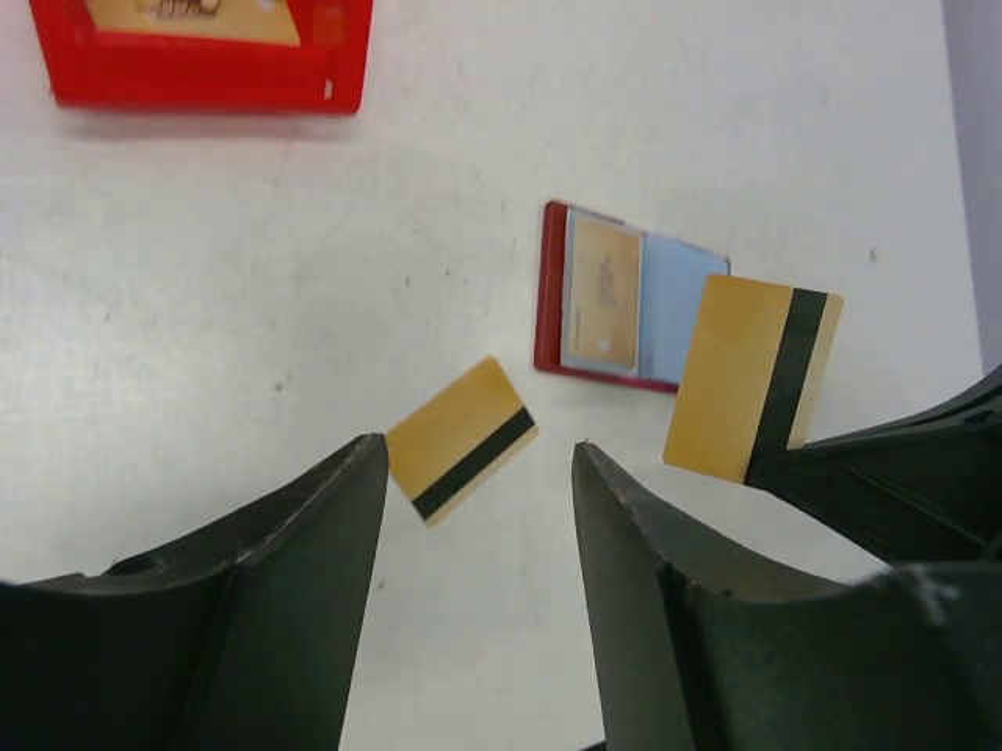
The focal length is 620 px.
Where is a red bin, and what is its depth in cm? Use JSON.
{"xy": [205, 71], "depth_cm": 24.4}
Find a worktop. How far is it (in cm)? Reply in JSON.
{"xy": [237, 313], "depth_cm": 27.8}
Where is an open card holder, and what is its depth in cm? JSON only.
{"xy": [551, 288], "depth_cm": 36.0}
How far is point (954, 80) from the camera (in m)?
0.665
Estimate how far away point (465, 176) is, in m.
0.343
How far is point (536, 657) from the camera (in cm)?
34.0
